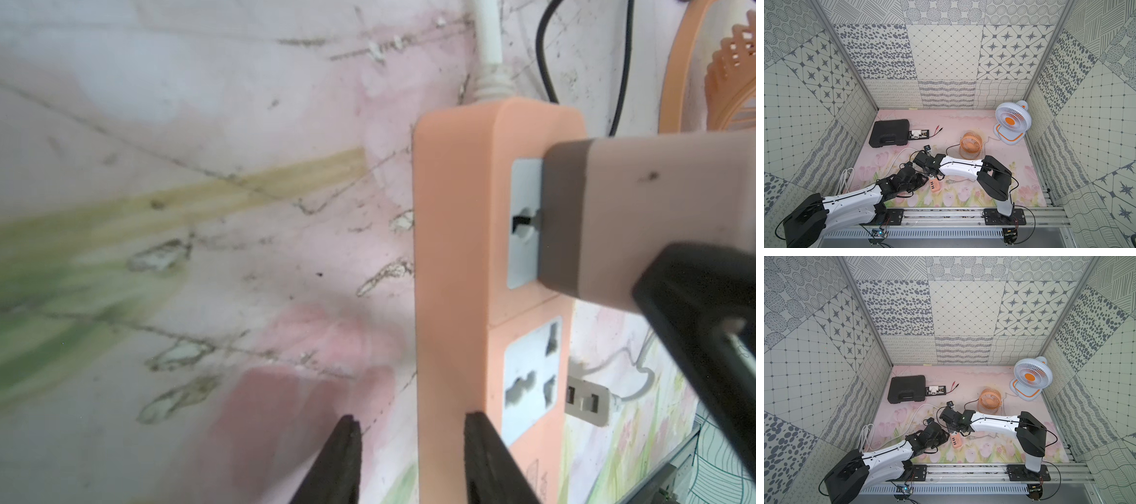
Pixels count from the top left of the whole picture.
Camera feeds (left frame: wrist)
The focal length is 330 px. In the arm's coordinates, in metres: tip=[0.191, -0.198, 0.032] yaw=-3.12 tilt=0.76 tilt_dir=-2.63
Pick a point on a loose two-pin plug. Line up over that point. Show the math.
Loose two-pin plug: at (587, 399)
Where the gripper would land: (380, 404)
Error right in the picture ≈ 0.123 m
Error up in the picture ≈ -0.039 m
Picture right, in the arm's axes = (cos(yaw), sin(yaw)) = (cos(-3.12), sin(-3.12)) = (-1.000, -0.022)
Picture up, in the arm's axes = (-sin(yaw), cos(yaw)) = (0.022, -1.000)
Move = error right × picture right + error up × picture up = 0.123 × (-1.000, -0.022) + (-0.039) × (0.022, -1.000) = (-0.124, 0.036) m
New position = tip + move = (0.191, -0.198) + (-0.124, 0.036) = (0.067, -0.162) m
Length of the move = √((-0.124)² + 0.036²) = 0.129 m
Already lined up (within 0.02 m)? 0.129 ≥ 0.02, so no
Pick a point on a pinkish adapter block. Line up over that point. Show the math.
Pinkish adapter block: at (662, 215)
Where the gripper would land: (380, 404)
Error right in the picture ≈ 0.032 m
Error up in the picture ≈ 0.059 m
Picture right, in the arm's axes = (cos(yaw), sin(yaw)) = (cos(-3.12), sin(-3.12)) = (-1.000, -0.022)
Picture up, in the arm's axes = (-sin(yaw), cos(yaw)) = (0.022, -1.000)
Move = error right × picture right + error up × picture up = 0.032 × (-1.000, -0.022) + 0.059 × (0.022, -1.000) = (-0.031, -0.060) m
New position = tip + move = (0.191, -0.198) + (-0.031, -0.060) = (0.160, -0.258) m
Length of the move = √((-0.031)² + (-0.060)²) = 0.068 m
Already lined up (within 0.02 m)? 0.068 ≥ 0.02, so no
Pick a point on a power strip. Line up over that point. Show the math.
Power strip: at (452, 266)
Where the gripper would land: (380, 404)
Error right in the picture ≈ 0.014 m
Error up in the picture ≈ 0.045 m
Picture right, in the arm's axes = (cos(yaw), sin(yaw)) = (cos(-3.12), sin(-3.12)) = (-1.000, -0.022)
Picture up, in the arm's axes = (-sin(yaw), cos(yaw)) = (0.022, -1.000)
Move = error right × picture right + error up × picture up = 0.014 × (-1.000, -0.022) + 0.045 × (0.022, -1.000) = (-0.013, -0.045) m
New position = tip + move = (0.191, -0.198) + (-0.013, -0.045) = (0.178, -0.243) m
Length of the move = √((-0.013)² + (-0.045)²) = 0.047 m
Already lined up (within 0.02 m)? 0.047 ≥ 0.02, so no
